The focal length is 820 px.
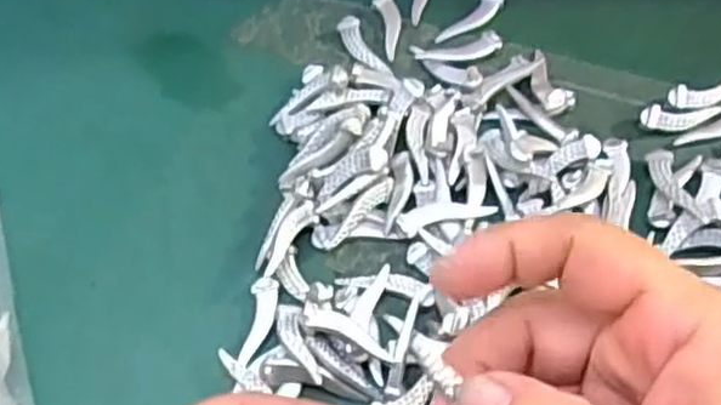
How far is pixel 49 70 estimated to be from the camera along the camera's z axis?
1.267ft

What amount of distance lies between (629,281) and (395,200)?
0.144 metres

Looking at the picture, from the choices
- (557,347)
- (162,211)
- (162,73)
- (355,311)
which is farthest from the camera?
(162,73)

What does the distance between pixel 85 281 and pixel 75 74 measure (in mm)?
110

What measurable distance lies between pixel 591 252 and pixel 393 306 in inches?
4.82

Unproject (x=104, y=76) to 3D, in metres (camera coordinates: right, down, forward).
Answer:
(-0.117, -0.058, 0.381)

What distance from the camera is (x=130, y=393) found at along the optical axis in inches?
11.83

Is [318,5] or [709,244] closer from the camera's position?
[709,244]

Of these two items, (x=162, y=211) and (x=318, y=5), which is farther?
(x=318, y=5)

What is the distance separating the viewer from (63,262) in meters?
0.330

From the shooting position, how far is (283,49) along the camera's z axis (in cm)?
38.1

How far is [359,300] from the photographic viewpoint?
0.304 m

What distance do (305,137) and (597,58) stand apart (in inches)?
5.37

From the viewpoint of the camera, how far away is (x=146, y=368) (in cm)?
30.5

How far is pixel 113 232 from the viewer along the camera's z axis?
335 millimetres

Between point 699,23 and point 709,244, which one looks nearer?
point 709,244

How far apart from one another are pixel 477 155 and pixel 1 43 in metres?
0.238

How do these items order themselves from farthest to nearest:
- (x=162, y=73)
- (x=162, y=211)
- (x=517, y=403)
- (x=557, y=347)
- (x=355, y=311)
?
(x=162, y=73), (x=162, y=211), (x=355, y=311), (x=557, y=347), (x=517, y=403)

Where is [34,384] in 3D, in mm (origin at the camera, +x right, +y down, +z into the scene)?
(-118, 66, 303)

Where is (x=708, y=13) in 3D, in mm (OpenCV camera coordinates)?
(160, -87, 370)

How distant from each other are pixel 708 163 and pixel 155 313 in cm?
22.7

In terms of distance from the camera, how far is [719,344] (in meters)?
0.181

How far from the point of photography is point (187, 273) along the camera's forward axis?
32.5 cm
